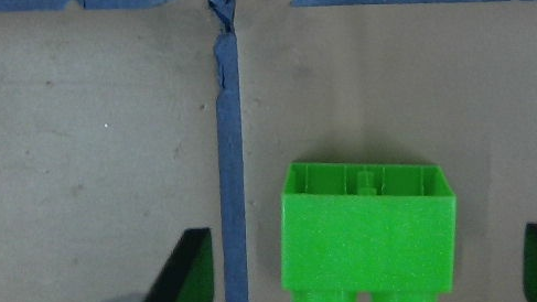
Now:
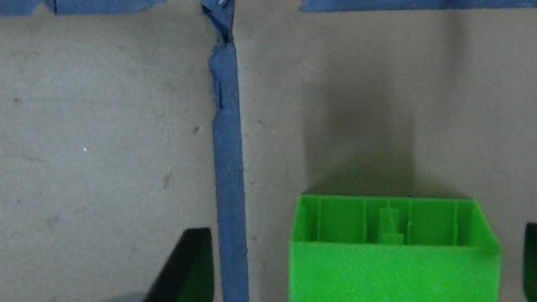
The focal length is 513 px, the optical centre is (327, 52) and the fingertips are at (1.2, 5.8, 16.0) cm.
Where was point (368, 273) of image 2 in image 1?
[346, 219]
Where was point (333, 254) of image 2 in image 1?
[318, 204]
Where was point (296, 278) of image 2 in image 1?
[287, 226]
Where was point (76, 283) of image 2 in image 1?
[95, 245]
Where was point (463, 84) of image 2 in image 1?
[427, 66]
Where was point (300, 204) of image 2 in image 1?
[290, 169]
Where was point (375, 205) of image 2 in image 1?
[354, 170]
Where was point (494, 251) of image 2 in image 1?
[449, 200]
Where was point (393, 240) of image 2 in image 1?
[367, 193]
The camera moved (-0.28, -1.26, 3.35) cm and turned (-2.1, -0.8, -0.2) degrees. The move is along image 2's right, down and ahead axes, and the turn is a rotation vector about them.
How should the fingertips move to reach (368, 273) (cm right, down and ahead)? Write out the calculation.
Match in image 1: (346, 219)
Lens distortion: small
Without the rotation = (346, 219) rotated by (2.1, 0.8, 0.2) degrees = (352, 199)
Shift in y = 199 − 273 = -74 px
Pixels from centre = 199 − 52 = 147 px
Depth = (focal length × move down − pixels from centre × move ahead) ÷ shift = (513 × (-1.26) − 147 × 3.35) ÷ (-74) = (-646.38 − 492.45) ÷ (-74) = -1138.83 ÷ (-74) = 15.4 cm
Right of the camera = (x − centre x) × depth ÷ focal length = (368 − 327) × 15.4 ÷ 513 = 1.2 cm
Down from the camera = (y − centre y) × depth ÷ focal length = (273 − 52) × 15.4 ÷ 513 = 6.6 cm
Offset = (right, down, depth) − fingertips = (1.2, 6.6, 15.4) − (1.2, 5.8, 16.0) = (0.0, 0.8, -0.6) cm
Between the fingers? yes
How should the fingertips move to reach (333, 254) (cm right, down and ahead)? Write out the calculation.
Match in image 1: (318, 204)
Lens distortion: small
Without the rotation = (318, 204) rotated by (2.1, 0.8, 0.2) degrees = (325, 184)
Shift in y = 184 − 254 = -70 px
Pixels from centre = 184 − 52 = 132 px
Depth = (focal length × move down − pixels from centre × move ahead) ÷ shift = (513 × (-1.26) − 132 × 3.35) ÷ (-70) = (-646.38 − 442.2) ÷ (-70) = -1088.58 ÷ (-70) = 15.6 cm
Right of the camera = (x − centre x) × depth ÷ focal length = (333 − 327) × 15.6 ÷ 513 = 0.2 cm
Down from the camera = (y − centre y) × depth ÷ focal length = (254 − 52) × 15.6 ÷ 513 = 6.1 cm
Offset = (right, down, depth) − fingertips = (0.2, 6.1, 15.6) − (1.2, 5.8, 16.0) = (-1.0, 0.3, -0.4) cm
Between the fingers? yes
